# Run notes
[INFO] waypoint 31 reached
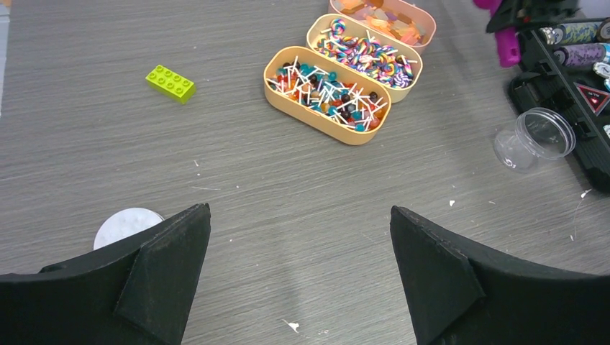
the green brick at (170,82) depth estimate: 0.454m
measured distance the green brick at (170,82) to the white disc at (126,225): 0.212m
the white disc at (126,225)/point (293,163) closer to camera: the white disc at (126,225)
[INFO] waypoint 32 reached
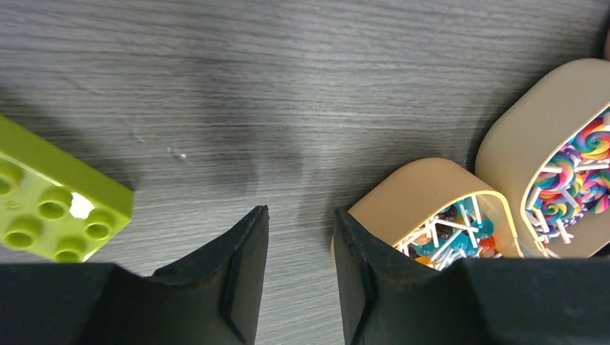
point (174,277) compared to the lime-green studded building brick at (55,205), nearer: point (174,277)
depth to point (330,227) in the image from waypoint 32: 0.193m
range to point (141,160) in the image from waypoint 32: 0.129m
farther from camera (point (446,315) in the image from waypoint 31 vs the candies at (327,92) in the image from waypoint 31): the candies at (327,92) in the image from waypoint 31
